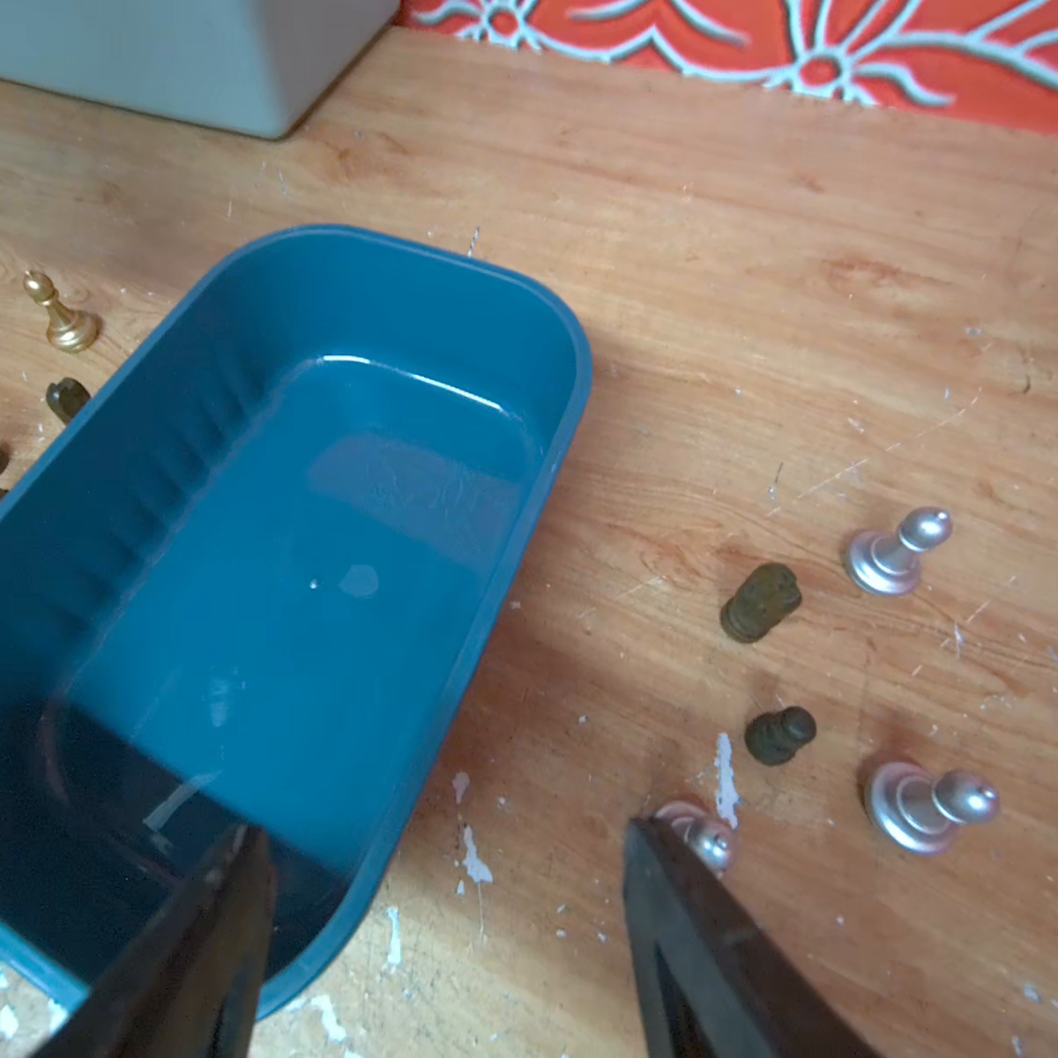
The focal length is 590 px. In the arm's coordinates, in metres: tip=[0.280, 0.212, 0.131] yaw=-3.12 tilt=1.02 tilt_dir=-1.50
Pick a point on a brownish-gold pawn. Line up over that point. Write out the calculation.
Brownish-gold pawn: at (72, 324)
Where the gripper would land: (473, 882)
Gap right in the image ≈ -0.222 m
Gap up in the image ≈ 0.250 m
Image right, in the arm's axes = (cos(yaw), sin(yaw)) = (cos(-3.12), sin(-3.12)) = (-1.000, -0.022)
Image up, in the arm's axes = (-sin(yaw), cos(yaw)) = (0.022, -1.000)
Move = gap right × image right + gap up × image up = -0.222 × (-1.000, -0.022) + 0.250 × (0.022, -1.000) = (0.228, -0.245) m
Target = tip + move = (0.280, 0.212) + (0.228, -0.245) = (0.508, -0.033) m
Length of the move = √(0.228² + (-0.245)²) = 0.335 m
Lined up before the move (within 0.02 m)? 0.335 ≥ 0.02, so no
